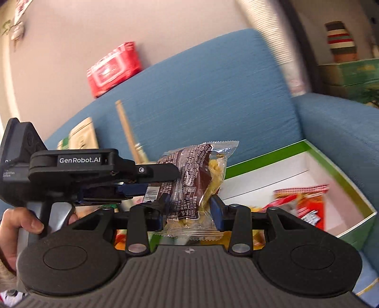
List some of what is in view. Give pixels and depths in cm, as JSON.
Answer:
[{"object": "snack packet", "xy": [191, 184], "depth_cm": 14.5}]

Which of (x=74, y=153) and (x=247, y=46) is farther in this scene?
(x=247, y=46)

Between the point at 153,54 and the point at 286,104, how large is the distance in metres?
0.348

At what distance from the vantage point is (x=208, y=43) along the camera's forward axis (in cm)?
32.8

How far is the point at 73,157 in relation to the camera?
0.107m

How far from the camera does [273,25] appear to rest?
0.273m

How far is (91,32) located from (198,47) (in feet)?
1.268

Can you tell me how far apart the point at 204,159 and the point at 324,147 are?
19.4 centimetres

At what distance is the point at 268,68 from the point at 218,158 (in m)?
0.250

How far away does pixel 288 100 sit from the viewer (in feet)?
0.938

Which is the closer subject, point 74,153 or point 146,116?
point 74,153

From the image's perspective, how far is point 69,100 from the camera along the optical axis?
497mm

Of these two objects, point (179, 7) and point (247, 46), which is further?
point (179, 7)

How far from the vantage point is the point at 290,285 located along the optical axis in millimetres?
35

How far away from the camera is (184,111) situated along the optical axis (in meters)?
0.348

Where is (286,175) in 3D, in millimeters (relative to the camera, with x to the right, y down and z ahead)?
(179, 36, 300)

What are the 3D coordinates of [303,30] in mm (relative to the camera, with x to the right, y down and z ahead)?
(268, -300, 277)

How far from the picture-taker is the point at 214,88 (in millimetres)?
327
